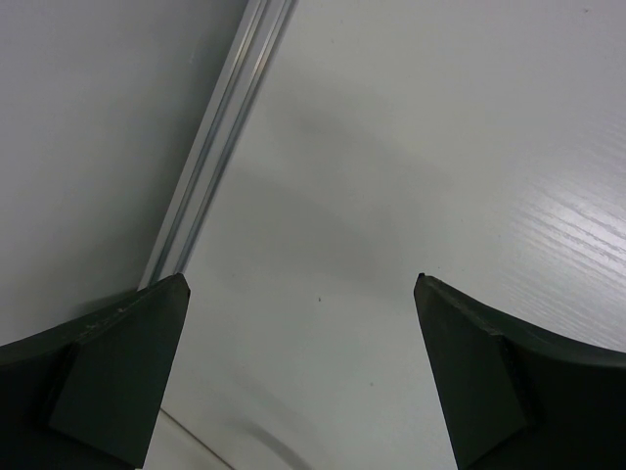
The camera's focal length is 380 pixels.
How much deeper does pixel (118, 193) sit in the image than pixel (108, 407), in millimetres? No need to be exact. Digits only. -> 267
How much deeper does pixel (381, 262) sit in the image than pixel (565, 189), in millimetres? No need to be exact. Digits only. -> 43
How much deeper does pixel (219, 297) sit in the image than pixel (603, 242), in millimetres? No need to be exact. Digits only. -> 97
